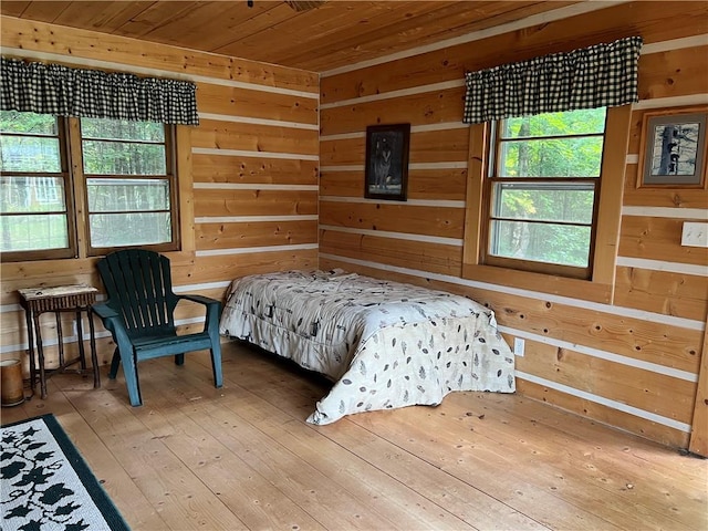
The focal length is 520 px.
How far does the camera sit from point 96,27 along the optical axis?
11.6ft

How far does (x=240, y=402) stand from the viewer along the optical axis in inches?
130

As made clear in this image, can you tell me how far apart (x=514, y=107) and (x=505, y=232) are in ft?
2.67

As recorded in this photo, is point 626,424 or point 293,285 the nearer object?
point 626,424

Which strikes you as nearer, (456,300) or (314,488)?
(314,488)

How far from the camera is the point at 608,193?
9.55 feet

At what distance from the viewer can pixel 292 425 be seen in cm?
298

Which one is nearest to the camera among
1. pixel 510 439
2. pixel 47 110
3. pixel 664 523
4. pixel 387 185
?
pixel 664 523

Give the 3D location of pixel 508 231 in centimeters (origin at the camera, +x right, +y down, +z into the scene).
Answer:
(104, -23, 350)

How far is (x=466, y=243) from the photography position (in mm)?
3676

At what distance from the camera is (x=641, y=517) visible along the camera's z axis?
2.18m

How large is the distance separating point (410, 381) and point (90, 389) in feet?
6.94

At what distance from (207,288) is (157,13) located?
6.88ft

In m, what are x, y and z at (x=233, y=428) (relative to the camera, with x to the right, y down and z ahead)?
(-0.68, 0.92, 2.93)

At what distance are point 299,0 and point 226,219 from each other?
2115 millimetres

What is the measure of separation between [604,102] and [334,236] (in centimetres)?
263

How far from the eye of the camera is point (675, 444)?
2.77m

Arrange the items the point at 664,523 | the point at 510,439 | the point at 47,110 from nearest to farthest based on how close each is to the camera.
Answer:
the point at 664,523 → the point at 510,439 → the point at 47,110

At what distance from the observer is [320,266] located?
16.7 ft

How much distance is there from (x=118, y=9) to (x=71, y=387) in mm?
2433

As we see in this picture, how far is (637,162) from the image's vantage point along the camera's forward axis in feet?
9.14

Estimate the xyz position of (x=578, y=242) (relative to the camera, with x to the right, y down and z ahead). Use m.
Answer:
(1.35, -0.14, 3.13)

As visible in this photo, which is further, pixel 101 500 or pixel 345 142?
pixel 345 142
